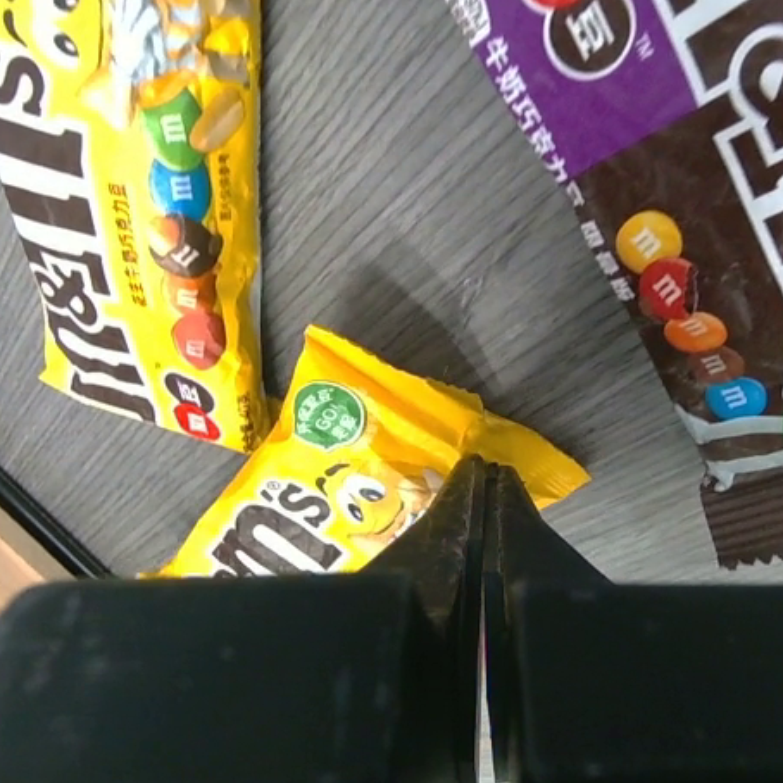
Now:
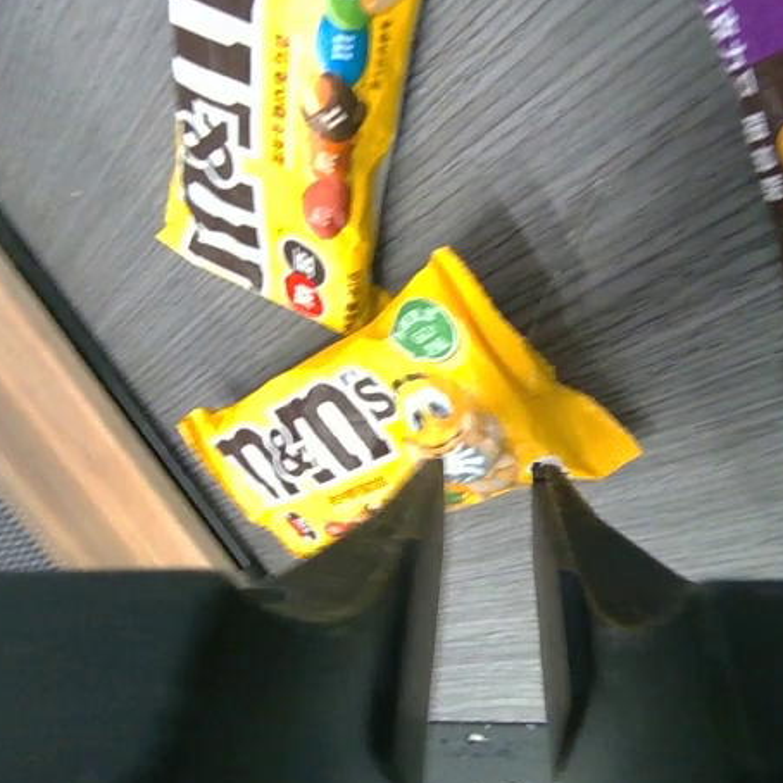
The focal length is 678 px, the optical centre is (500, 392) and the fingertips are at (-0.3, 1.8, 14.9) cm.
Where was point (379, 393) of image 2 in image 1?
[307, 497]
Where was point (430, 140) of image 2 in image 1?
[297, 254]
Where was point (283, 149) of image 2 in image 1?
[141, 290]
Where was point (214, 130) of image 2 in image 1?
[68, 279]
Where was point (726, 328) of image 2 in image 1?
[619, 406]
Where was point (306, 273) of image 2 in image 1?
[194, 402]
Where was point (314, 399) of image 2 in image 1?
[246, 525]
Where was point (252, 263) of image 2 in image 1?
[139, 397]
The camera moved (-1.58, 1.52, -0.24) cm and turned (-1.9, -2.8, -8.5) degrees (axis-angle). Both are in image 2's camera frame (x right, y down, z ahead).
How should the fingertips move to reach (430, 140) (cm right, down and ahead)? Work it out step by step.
Match in image 1: (297, 254)
Lens distortion: small
Corrected for the turn = (297, 254) rotated by (1.9, 2.8, 8.5) degrees = (355, 206)
Shift in x = 355 - 430 = -75 px
Pixels from centre = 355 - 500 = -145 px
Depth = (focal length × move right - pixels from centre × move ahead) / shift = (678 × (-1.58) - (-145) × (-0.24)) / (-75) = (-1071.24 - 34.8) / (-75) = -1106.04 / (-75) = 14.7 cm
Right of the camera = (x - centre x) × depth / focal length = (430 - 500) × 14.7 / 678 = -1.5 cm
Down from the camera = (y - centre y) × depth / focal length = (140 - 392) × 14.7 / 678 = -5.5 cm
From the fingertips = (right, down, depth) - fingertips = (-1.5, -5.5, 14.7) - (-0.3, 1.8, 14.9) = (-1.2, -7.3, -0.2) cm
Would the fingertips close on that exact spot? no
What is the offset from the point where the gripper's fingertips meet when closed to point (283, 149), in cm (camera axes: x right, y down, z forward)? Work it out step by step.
Match in image 1: (141, 290)
Lens distortion: small
Corrected for the turn = (141, 290) rotated by (1.9, 2.8, 8.5) degrees = (200, 221)
Shift in x = 200 - 283 = -83 px
Pixels from centre = 200 - 500 = -300 px
Depth = (focal length × move right - pixels from centre × move ahead) / shift = (678 × (-1.58) - (-300) × (-0.24)) / (-83) = (-1071.24 - 72) / (-83) = -1143.24 / (-83) = 13.8 cm
Right of the camera = (x - centre x) × depth / focal length = (283 - 500) × 13.8 / 678 = -4.4 cm
Down from the camera = (y - centre y) × depth / focal length = (149 - 392) × 13.8 / 678 = -4.9 cm
From the fingertips = (right, down, depth) - fingertips = (-4.4, -4.9, 13.8) - (-0.3, 1.8, 14.9) = (-4.1, -6.7, -1.1) cm
Would the fingertips close on that exact spot? no
